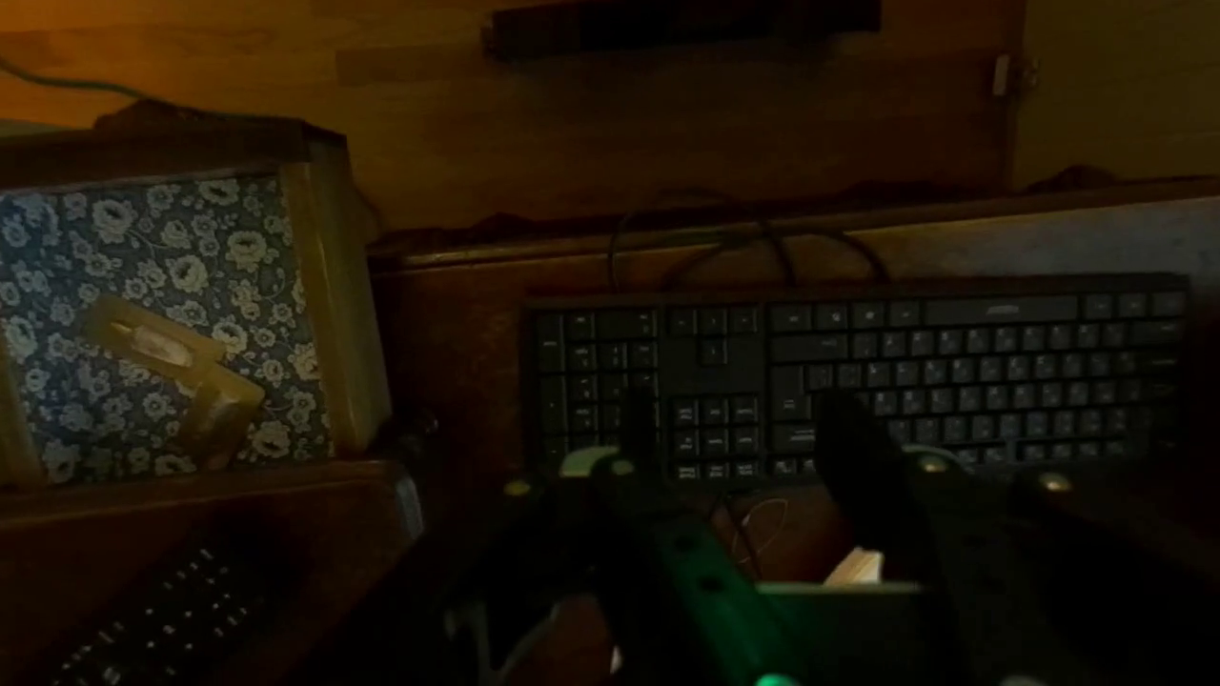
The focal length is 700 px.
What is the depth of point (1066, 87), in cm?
115.8
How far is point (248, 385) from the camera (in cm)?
42.2
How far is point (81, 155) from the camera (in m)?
0.344
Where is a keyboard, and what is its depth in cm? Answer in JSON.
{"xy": [1010, 370], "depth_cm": 43.6}
